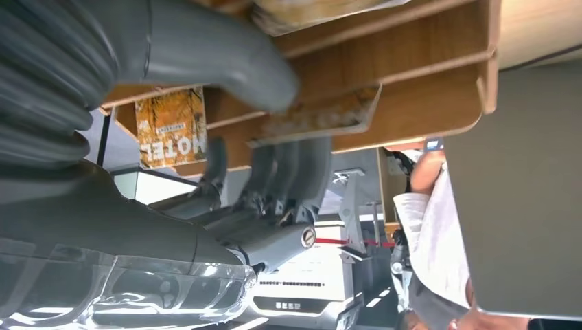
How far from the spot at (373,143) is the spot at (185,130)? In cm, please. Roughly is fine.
10cm.
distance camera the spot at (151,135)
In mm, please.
163mm.
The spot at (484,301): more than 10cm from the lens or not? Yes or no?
Yes.
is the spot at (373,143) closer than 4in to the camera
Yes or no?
No.
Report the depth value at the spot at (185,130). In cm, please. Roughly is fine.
15cm.
